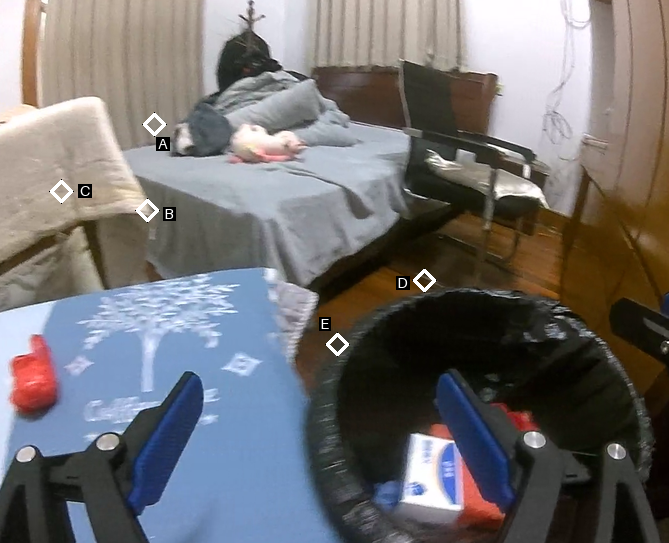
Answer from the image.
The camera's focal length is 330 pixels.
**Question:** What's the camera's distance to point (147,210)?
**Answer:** Looks like 586 mm.

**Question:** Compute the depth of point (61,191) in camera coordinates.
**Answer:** Roughly 492 mm from the viewpoint.

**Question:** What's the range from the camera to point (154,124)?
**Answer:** Roughly 2204 mm.

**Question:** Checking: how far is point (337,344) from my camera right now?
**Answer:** Estimated at 304 mm.

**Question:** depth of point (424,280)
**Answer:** The depth is 1340 mm.

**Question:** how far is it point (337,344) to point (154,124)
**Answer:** My estimate is 2740 mm.

